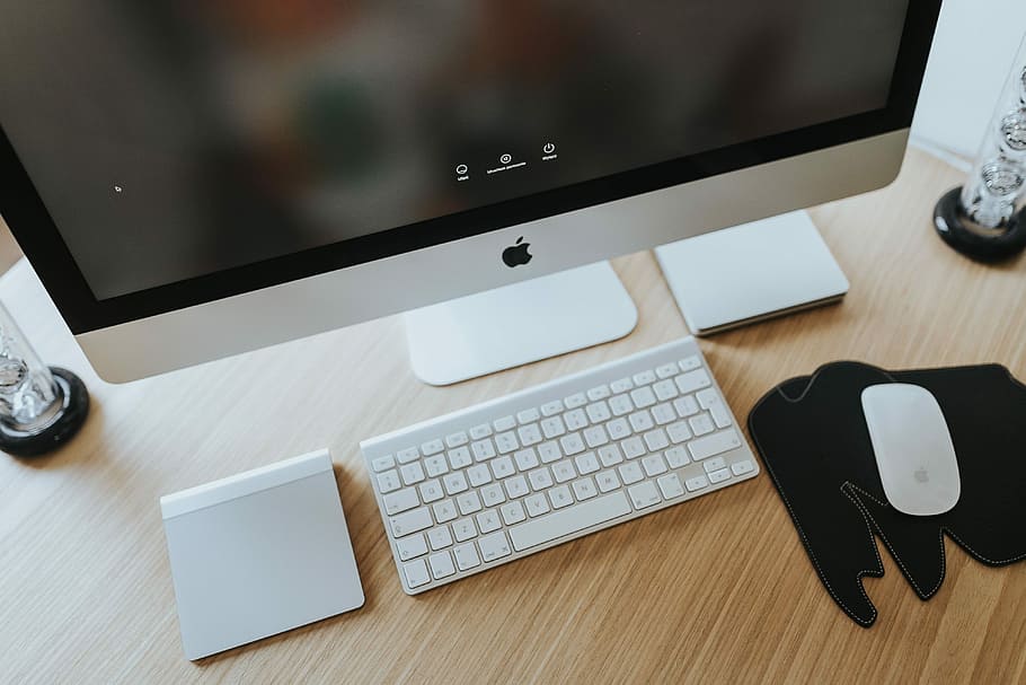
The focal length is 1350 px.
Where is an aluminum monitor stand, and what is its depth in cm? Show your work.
Position in the image: (519, 323)
Edges: (410, 352), (629, 296)
Apparent span = sqrt((629 - 410)**2 + (352 - 296)**2) = 226 px
True span ~ 18.7 cm
Distance from the camera = focal length * true span / apparent span = 1350 * 18.7 / 226 = 111.7 cm
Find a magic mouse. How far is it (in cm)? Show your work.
Position in the image: (912, 448)
Edges: (887, 383), (936, 514)
Apparent span = sqrt((936 - 887)**2 + (514 - 383)**2) = 140 px
True span ~ 10.5 cm
Distance from the camera = focal length * true span / apparent span = 1350 * 10.5 / 140 = 101.2 cm
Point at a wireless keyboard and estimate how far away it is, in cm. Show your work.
Position in the image: (553, 463)
Edges: (383, 520), (728, 409)
Apparent span = sqrt((728 - 383)**2 + (520 - 409)**2) = 362 px
True span ~ 27.4 cm
Distance from the camera = focal length * true span / apparent span = 1350 * 27.4 / 362 = 102.2 cm
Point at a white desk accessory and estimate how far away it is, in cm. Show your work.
Position in the image: (259, 553)
Edges: (178, 614), (336, 497)
Apparent span = sqrt((336 - 178)**2 + (614 - 497)**2) = 197 px
True span ~ 14.4 cm
Distance from the camera = focal length * true span / apparent span = 1350 * 14.4 / 197 = 98.7 cm
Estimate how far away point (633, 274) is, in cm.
115.4
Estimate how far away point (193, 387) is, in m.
1.107
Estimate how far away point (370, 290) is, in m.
0.990
